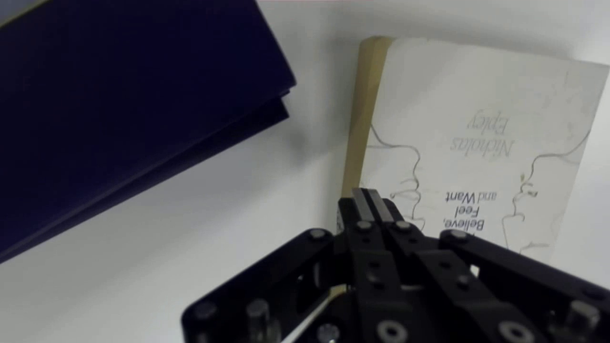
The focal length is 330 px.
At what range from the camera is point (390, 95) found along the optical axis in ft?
0.557

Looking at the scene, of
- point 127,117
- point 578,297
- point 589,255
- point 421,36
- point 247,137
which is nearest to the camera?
point 578,297

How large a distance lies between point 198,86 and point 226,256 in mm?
118

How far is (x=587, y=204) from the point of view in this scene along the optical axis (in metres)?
0.248

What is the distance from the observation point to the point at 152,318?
211mm

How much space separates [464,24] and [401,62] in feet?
0.210

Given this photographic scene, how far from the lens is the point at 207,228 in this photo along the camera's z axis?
7.91 inches

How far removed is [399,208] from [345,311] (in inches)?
4.66

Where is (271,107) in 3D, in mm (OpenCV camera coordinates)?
(-13, -30, 153)

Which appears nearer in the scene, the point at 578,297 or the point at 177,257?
the point at 578,297

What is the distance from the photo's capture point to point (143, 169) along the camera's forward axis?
5.25 inches

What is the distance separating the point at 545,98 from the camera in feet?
0.616

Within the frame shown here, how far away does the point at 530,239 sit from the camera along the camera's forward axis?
215 mm

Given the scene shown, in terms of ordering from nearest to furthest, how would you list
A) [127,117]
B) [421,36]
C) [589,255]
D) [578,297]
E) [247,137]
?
[578,297] < [127,117] < [247,137] < [421,36] < [589,255]

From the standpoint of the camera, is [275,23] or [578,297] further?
[275,23]

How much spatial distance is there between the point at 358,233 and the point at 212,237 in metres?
0.115

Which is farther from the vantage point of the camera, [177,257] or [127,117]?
[177,257]

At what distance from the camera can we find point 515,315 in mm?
75

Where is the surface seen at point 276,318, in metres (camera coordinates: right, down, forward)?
(-0.007, 0.044, 0.096)

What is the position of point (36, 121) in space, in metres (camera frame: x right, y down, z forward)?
(-0.098, -0.019, 0.122)

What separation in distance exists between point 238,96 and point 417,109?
0.098 metres

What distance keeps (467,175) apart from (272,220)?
0.399 ft

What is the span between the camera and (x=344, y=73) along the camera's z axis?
190 millimetres
